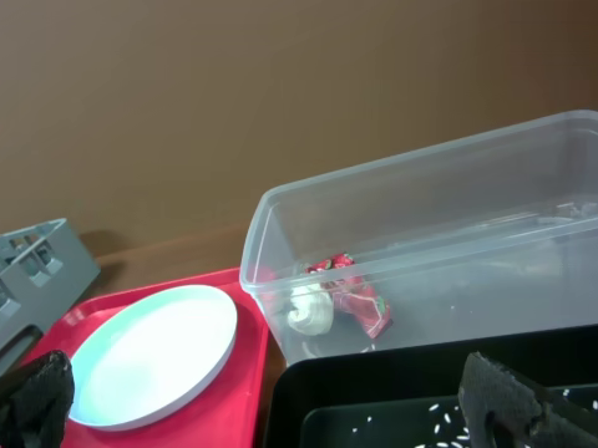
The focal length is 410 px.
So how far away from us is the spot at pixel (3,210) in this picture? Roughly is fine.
65 centimetres
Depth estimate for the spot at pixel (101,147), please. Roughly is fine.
59 centimetres
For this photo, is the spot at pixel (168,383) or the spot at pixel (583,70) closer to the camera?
The spot at pixel (168,383)
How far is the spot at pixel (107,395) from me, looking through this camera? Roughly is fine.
37 centimetres
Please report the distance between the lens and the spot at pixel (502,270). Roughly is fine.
26 centimetres
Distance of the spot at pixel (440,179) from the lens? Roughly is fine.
42 centimetres
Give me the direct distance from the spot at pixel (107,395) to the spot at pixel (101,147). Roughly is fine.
38 centimetres
